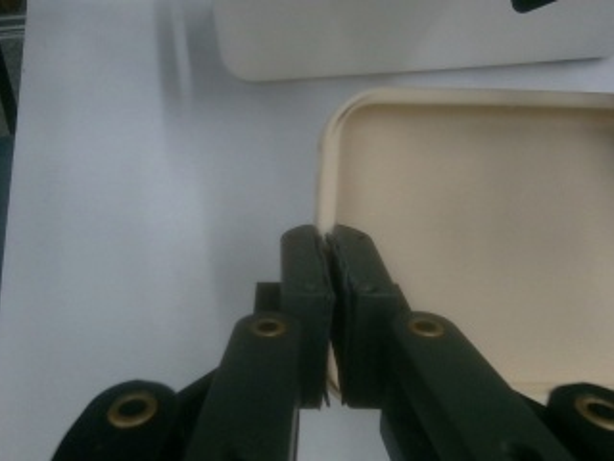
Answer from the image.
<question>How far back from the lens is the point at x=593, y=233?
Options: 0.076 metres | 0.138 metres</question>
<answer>0.138 metres</answer>
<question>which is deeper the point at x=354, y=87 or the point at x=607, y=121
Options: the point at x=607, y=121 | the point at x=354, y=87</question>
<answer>the point at x=354, y=87</answer>
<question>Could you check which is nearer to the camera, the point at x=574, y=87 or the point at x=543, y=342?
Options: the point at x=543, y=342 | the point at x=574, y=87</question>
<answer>the point at x=543, y=342</answer>
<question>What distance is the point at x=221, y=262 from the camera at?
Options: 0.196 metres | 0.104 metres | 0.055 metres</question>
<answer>0.196 metres</answer>
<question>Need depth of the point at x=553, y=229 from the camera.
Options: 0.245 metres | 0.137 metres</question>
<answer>0.137 metres</answer>
